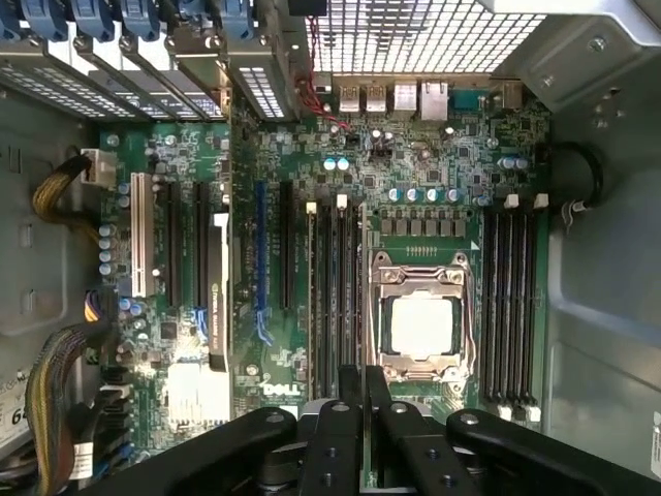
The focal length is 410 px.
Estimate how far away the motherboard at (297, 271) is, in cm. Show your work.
Actual span ≈ 31.8 cm
Edges: (104, 282), (545, 257)
Span in pixels = √((545 − 104)² + (282 − 257)²) = 442 px
Depth = focal length × actual span / span in pixels = 410 × 31.8 / 442 = 29.5 cm
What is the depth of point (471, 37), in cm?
20.0
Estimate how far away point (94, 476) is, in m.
0.257
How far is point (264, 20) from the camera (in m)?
0.173
